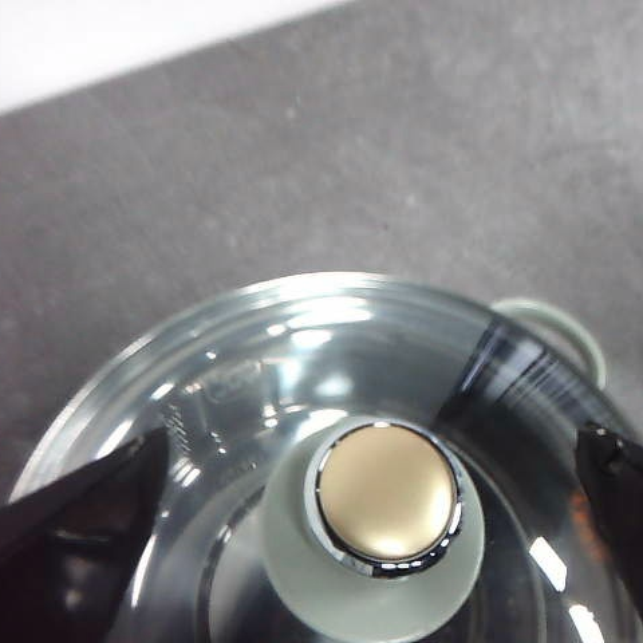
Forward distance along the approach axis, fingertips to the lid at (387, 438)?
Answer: 4.8 centimetres.
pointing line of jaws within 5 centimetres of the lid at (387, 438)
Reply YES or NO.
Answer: YES.
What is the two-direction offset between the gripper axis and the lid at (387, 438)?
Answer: 0.4 centimetres right, 2.7 centimetres down.
